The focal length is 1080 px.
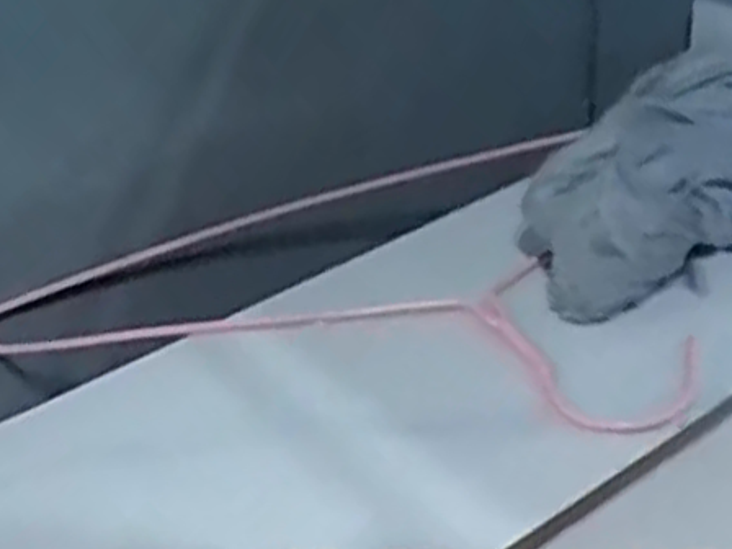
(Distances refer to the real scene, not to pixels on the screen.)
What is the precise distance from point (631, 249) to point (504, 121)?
0.35 metres

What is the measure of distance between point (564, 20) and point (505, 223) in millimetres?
273

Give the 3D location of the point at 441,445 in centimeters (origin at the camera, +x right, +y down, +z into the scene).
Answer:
(3.0, 6.7, 41.9)

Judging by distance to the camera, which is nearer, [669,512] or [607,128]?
[669,512]

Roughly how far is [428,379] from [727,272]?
0.14 meters

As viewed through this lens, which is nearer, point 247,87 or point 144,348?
point 144,348

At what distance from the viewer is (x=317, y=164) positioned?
65.5 centimetres

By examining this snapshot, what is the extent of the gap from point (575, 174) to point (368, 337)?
11.0 cm

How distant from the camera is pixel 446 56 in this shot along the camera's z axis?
0.68 metres

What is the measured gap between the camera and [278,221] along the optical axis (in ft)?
1.82

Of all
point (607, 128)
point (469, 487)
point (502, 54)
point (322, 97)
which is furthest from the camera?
point (502, 54)

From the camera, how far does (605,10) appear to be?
0.66 m

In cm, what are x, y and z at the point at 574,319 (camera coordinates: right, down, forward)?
(8.4, 1.8, 43.5)

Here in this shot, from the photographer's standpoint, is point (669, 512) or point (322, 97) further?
point (322, 97)

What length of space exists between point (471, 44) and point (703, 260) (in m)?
0.27

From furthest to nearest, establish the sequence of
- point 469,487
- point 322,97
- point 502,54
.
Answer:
point 502,54 → point 322,97 → point 469,487

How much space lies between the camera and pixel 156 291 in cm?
53.6

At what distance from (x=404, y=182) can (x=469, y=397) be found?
175 mm

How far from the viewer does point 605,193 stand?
43.1 cm

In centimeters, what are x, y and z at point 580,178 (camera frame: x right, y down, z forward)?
(8.8, -3.9, 44.4)

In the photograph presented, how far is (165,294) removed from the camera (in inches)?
21.26

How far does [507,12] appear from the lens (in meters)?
0.70

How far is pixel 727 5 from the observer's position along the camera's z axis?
0.59 m
